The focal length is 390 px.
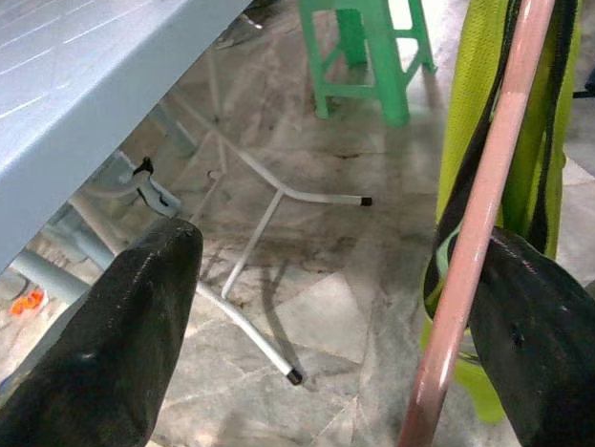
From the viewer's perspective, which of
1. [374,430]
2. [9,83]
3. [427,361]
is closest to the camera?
[427,361]

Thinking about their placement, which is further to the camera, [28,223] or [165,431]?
[165,431]

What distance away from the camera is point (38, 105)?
0.297 m

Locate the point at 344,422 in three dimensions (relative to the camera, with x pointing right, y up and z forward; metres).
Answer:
(0.099, -0.421, 0.815)

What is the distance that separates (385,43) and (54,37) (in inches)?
36.42

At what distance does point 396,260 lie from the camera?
0.990 metres

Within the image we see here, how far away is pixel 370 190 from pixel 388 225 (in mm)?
144

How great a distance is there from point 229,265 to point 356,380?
496 mm

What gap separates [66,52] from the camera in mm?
355

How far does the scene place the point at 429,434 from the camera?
7.6 cm

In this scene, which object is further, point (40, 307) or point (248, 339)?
point (40, 307)

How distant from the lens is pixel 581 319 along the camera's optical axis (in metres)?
0.063

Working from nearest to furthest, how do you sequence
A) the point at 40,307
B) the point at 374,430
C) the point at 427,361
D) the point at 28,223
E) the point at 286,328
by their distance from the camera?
the point at 427,361 → the point at 28,223 → the point at 374,430 → the point at 286,328 → the point at 40,307

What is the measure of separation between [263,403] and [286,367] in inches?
4.10

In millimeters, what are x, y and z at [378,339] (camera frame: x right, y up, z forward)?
(187, -268, 891)

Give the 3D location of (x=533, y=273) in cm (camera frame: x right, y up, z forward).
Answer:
(4.5, -0.9, 7.3)

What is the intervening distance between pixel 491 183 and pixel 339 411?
0.855 meters

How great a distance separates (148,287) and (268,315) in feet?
3.192

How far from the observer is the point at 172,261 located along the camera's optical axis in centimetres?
7.9

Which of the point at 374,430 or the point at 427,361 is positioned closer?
the point at 427,361

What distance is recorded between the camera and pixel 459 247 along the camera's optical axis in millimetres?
83

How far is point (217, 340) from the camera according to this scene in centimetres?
101.6

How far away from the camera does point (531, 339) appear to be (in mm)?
68
